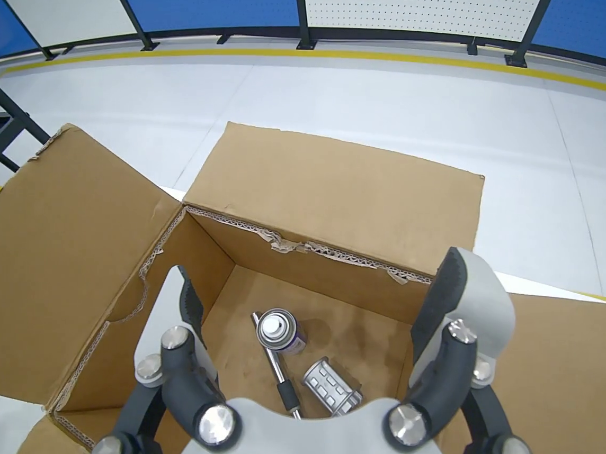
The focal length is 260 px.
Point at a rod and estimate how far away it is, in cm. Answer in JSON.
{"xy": [278, 371], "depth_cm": 31.2}
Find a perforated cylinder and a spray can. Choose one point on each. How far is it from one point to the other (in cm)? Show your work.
Perforated cylinder: at (332, 387), depth: about 28.3 cm
Spray can: at (278, 330), depth: about 25.7 cm
Difference in the image plane: about 8.9 cm
Depth difference = 28.3 - 25.7 = 2.6 cm
Straight-line distance = sqrt(difference in the image plane^2 + depth difference^2) = sqrt(8.9^2 + 2.6^2) = 9.3 cm
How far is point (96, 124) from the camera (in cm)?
162.2
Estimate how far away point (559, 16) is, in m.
1.318
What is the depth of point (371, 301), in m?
0.325
